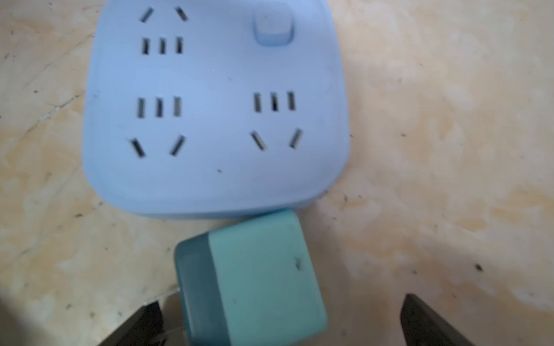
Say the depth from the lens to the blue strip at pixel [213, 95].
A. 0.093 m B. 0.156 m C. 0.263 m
A
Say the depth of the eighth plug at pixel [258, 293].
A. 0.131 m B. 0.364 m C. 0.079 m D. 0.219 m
C
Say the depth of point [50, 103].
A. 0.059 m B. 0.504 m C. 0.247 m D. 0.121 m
D
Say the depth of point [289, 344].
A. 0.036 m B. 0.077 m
B
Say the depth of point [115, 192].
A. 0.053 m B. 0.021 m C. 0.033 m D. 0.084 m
D
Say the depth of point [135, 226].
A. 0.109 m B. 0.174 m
A
